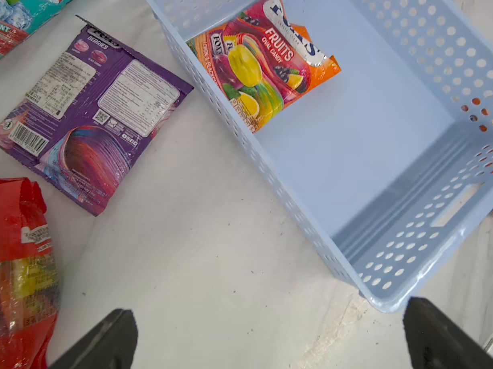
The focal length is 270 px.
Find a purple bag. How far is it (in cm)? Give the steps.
Location: (78, 130)
Opposite edges: (41, 175), (133, 50)
Span in the image = sqrt((133 - 41)^2 + (175 - 50)^2) = 155 px
Physical span ≈ 14.5 cm
Depth = focal length * physical span / span in the image = 270 * 14.5 / 155 = 25.3 cm
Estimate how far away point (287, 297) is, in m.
0.27
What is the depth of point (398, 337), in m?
0.08
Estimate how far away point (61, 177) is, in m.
0.25
